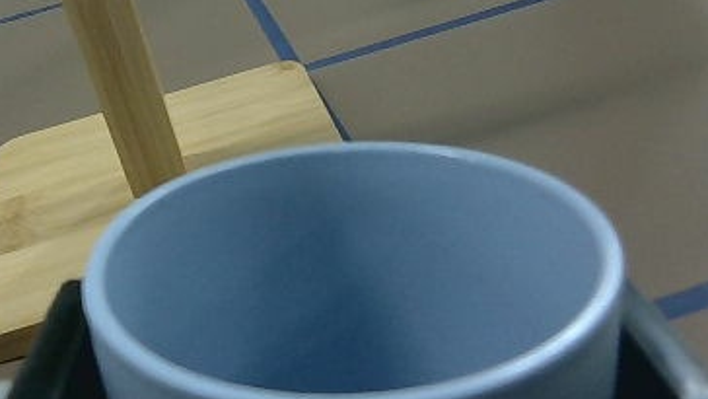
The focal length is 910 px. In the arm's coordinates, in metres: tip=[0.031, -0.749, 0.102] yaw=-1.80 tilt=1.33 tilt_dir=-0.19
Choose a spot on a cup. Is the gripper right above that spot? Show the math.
Cup: pixel (356, 339)
Where the gripper would land: (356, 360)
Offset right in the picture: about 0.000 m
Offset up in the picture: about 0.003 m
Picture right, in the arm's axes = (cos(yaw), sin(yaw)) = (cos(-1.80), sin(-1.80)) = (-0.227, -0.974)
Picture up, in the arm's axes = (-sin(yaw), cos(yaw)) = (0.974, -0.227)
Move = offset right * picture right + offset up * picture up = 0.000 * (-0.227, -0.974) + 0.003 * (0.974, -0.227) = (0.003, -0.001) m
New position = tip + move = (0.031, -0.749) + (0.003, -0.001) = (0.034, -0.750) m
Distance to move = sqrt(0.003^2 + (-0.001)^2) = 0.003 m
Lined up (within 0.02 m)? 0.003 < 0.02, so yes
